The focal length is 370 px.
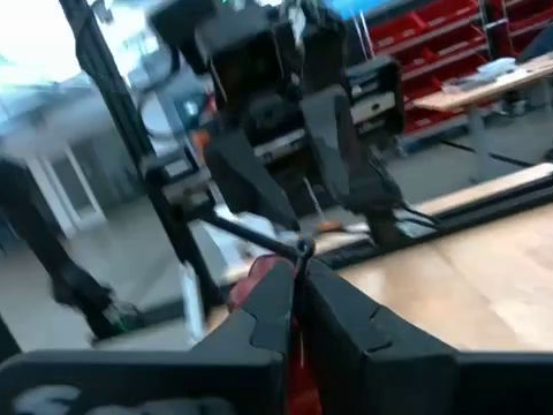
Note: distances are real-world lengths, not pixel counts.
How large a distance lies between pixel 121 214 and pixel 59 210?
0.80 meters

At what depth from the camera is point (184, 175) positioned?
255 millimetres

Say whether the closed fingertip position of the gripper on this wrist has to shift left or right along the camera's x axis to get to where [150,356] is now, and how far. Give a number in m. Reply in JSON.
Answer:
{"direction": "left", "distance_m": 0.017}

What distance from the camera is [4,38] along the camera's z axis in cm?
373.9

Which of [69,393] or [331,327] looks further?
[331,327]

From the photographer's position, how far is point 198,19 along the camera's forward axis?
26.3cm

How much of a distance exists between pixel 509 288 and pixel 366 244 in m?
0.26

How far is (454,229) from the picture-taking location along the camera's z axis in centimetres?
66.4

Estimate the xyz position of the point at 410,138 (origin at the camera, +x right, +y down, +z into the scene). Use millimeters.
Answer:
(1429, -733, 4045)

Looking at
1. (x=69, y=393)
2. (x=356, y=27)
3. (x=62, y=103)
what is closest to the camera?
(x=69, y=393)

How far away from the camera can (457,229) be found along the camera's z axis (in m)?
0.66

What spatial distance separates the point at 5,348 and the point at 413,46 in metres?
4.27

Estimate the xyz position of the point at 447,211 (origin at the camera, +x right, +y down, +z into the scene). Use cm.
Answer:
(32.5, 0.8, 72.3)

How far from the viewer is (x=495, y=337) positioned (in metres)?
0.42

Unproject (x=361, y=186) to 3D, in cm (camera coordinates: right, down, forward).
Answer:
(14.5, -3.7, 64.8)

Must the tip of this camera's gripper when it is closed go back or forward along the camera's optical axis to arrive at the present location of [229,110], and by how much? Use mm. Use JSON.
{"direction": "forward", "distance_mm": 146}

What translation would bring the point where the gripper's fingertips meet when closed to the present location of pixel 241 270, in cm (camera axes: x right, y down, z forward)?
(-8.6, 12.3, 72.8)

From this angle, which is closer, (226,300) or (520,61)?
(226,300)

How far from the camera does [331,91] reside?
0.23 metres

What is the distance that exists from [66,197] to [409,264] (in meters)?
4.99

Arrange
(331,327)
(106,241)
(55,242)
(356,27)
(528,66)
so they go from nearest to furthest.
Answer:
(331,327) < (55,242) < (528,66) < (356,27) < (106,241)

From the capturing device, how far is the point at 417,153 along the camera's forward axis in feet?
13.77

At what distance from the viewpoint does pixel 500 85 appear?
2264 millimetres

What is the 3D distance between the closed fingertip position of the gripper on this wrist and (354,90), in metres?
0.18

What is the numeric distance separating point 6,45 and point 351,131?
4874 millimetres

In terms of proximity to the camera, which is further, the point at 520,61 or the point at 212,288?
the point at 520,61

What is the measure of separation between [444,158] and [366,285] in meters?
3.52
